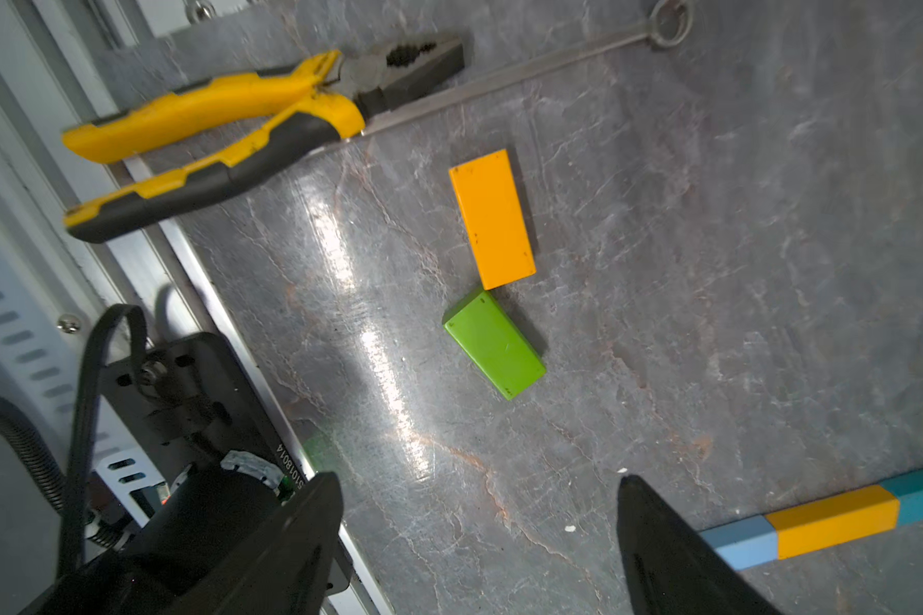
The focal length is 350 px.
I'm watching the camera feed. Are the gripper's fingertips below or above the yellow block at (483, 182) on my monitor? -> below
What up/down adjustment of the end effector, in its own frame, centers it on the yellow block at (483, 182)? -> 2.3 in up
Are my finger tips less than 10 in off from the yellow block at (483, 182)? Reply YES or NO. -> YES
